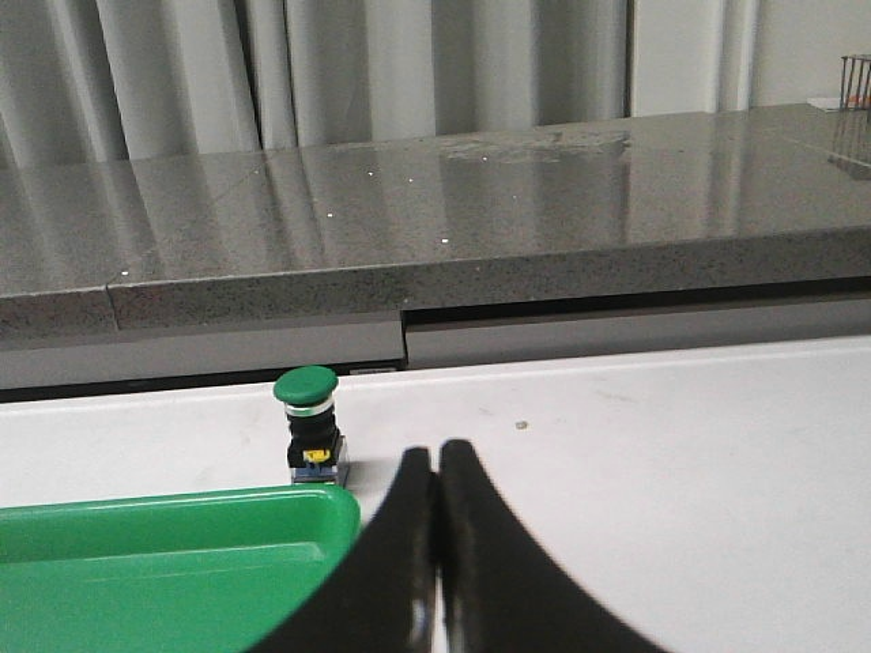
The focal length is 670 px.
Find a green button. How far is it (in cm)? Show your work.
Pixel: (304, 387)
Endpoints: (274, 386), (335, 386)
Size in pixels = 335 − 274 = 61 px
Physical size ≈ 3.7 cm
Distance from the camera = focal length × physical size / size in pixels = 670 × 3.7 / 61 = 40.6 cm
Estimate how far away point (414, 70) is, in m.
1.085
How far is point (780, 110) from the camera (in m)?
0.999
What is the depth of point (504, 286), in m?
0.520
